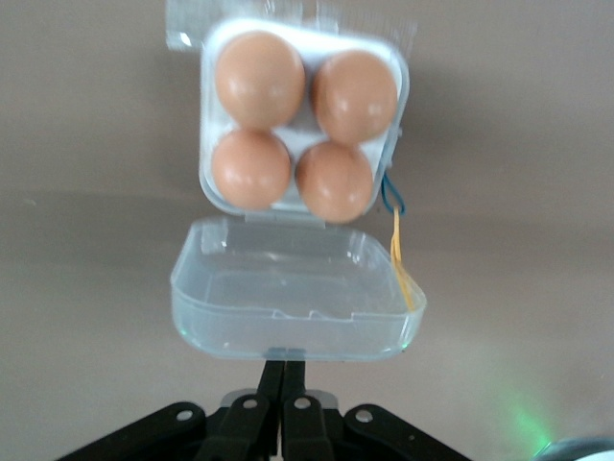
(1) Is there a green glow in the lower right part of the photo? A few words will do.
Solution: Yes, there is.
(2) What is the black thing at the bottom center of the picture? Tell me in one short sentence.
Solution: It is the robot's gripper.
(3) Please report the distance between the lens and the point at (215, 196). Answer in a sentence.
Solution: That's 22.6cm.
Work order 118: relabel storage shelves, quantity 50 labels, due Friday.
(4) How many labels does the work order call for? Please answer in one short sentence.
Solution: The work order calls for 50 labels.
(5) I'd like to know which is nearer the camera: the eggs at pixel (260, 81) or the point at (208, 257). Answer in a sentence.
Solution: That's the eggs at pixel (260, 81).
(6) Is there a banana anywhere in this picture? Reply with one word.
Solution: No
